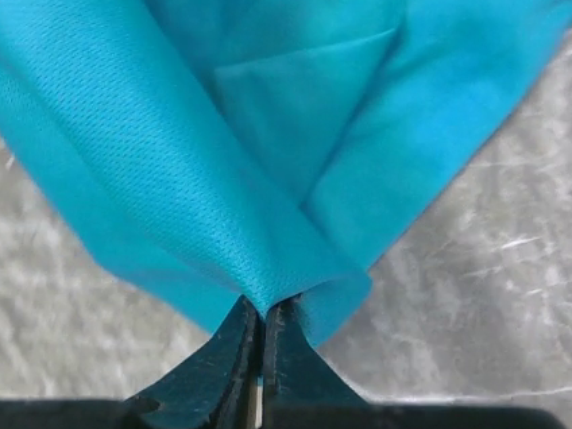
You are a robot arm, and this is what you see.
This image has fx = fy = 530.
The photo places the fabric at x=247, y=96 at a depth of 0.242 meters.
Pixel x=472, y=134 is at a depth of 0.238 meters.
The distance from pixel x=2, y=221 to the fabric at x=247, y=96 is 0.162 meters.
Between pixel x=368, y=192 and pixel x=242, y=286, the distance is 0.129 meters.
